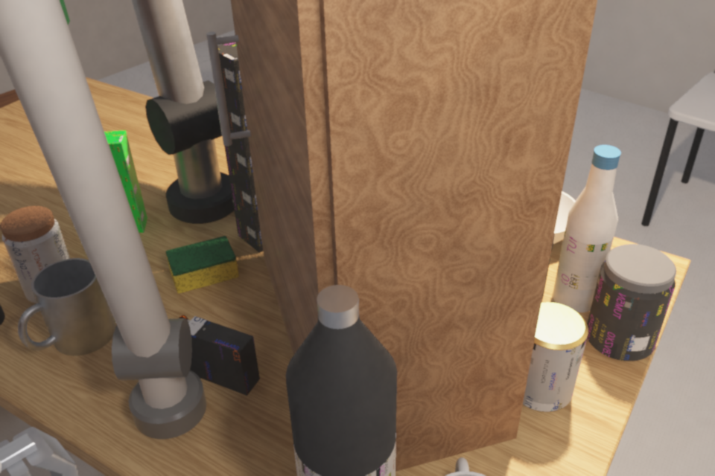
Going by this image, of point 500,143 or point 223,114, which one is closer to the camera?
point 500,143

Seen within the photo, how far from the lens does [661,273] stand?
2.622ft

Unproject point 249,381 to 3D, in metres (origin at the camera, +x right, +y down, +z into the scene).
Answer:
(-0.128, 0.172, 0.825)

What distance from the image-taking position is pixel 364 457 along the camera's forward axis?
545mm

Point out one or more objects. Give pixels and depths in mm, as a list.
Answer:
- can (555,358): 742 mm
- sponge (202,264): 971 mm

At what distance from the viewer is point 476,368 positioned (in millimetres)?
679

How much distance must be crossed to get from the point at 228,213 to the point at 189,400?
0.41 metres

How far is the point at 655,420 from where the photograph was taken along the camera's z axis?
6.011ft

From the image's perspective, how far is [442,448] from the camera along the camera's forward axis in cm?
74.1

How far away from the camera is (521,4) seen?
18.37 inches

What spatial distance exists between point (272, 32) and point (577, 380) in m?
0.55

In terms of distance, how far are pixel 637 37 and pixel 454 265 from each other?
3.00 meters

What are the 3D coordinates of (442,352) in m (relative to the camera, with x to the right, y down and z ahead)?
(0.080, 0.108, 0.651)

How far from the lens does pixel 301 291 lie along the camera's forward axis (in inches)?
26.97

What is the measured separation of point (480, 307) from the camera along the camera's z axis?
629mm

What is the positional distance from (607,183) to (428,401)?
0.35m

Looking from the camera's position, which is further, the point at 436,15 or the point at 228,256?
the point at 228,256

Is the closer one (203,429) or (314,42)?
(314,42)
